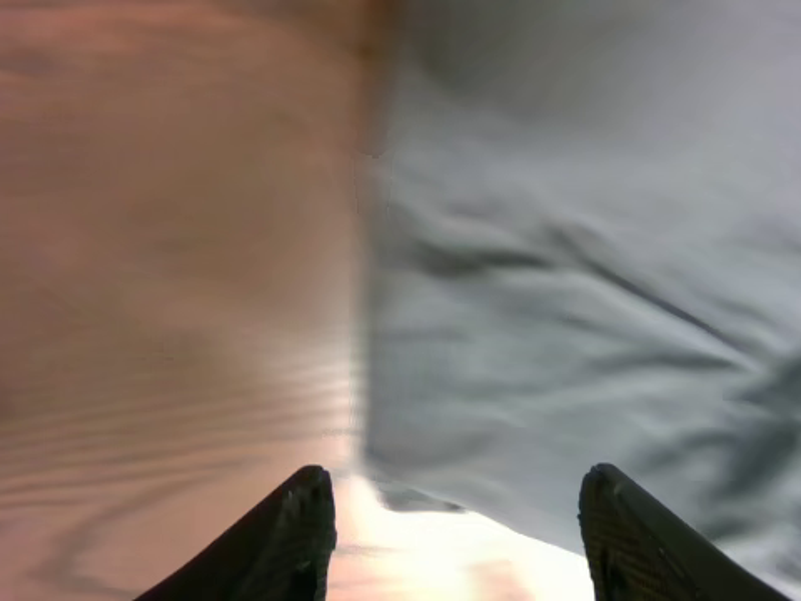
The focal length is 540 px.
What is the projected distance from the fingertips to the grey cloth at [680, 272] along the approach direction?
[A] 15 centimetres [B] 5 centimetres [C] 9 centimetres
A
gripper to the grey cloth at [680, 272]: go left or go right?
[A] right [B] left
A
